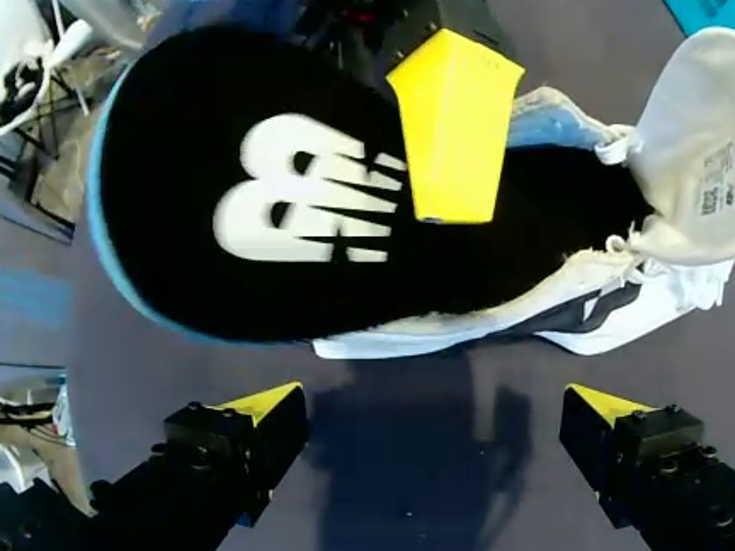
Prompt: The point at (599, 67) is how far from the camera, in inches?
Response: approximately 8.6 in

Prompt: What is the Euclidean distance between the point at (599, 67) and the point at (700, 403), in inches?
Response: approximately 11.3 in

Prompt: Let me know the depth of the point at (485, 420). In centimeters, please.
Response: approximately 18.8 cm

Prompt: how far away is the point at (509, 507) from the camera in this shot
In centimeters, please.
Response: approximately 17.5 cm

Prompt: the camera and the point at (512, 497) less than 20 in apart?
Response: yes

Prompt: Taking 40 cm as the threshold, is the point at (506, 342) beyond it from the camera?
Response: no

